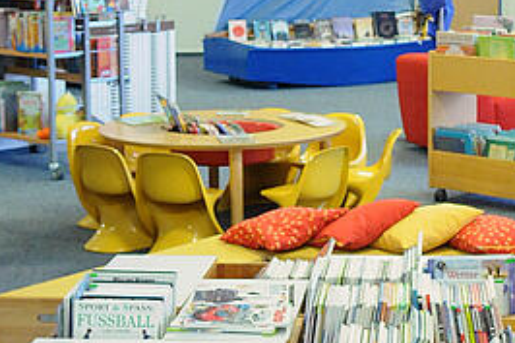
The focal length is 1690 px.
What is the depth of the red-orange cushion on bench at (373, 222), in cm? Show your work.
Endpoints: (316, 239), (417, 207)
Real span ≈ 39.3 cm
Span in the image = √((417 − 316)² + (239 − 207)²) = 106 px
Depth = focal length × real span ÷ span in the image = 1690 × 39.3 ÷ 106 = 626.6 cm
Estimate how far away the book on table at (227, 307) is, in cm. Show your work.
Endpoints: (181, 306), (298, 310)
Real span ≈ 33.5 cm
Span in the image = √((298 − 181)² + (310 − 306)²) = 117 px
Depth = focal length × real span ÷ span in the image = 1690 × 33.5 ÷ 117 = 483.9 cm
